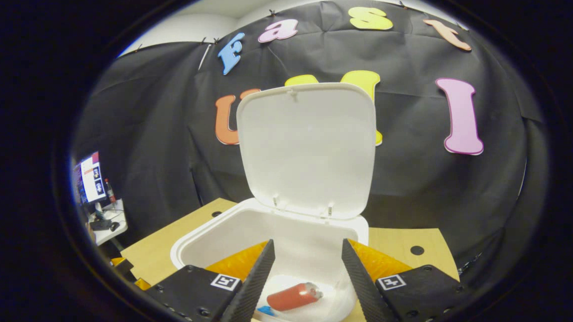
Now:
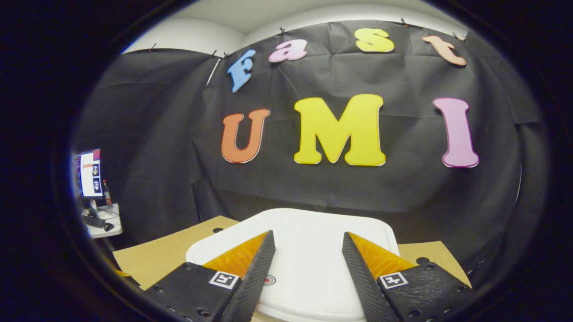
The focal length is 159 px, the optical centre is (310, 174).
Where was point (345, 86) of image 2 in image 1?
[339, 62]
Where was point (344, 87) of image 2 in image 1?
[337, 64]
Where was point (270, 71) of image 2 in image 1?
[260, 51]
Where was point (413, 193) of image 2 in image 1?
[410, 177]
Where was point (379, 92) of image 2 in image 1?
[376, 69]
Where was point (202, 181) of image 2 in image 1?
[200, 165]
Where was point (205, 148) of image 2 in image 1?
[200, 132]
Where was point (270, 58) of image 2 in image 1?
[259, 39]
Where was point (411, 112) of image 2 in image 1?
[411, 91]
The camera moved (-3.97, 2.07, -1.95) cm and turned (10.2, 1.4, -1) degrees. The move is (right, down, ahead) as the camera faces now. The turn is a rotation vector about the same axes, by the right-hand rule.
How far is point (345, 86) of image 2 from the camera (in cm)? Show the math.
Match in image 1: (339, 62)
Lens distortion: too large to triangulate
Depth by eye ≈ 54.4 cm
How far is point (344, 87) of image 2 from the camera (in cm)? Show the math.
Match in image 1: (337, 64)
Lens distortion: too large to triangulate
Depth by eye ≈ 54.6 cm
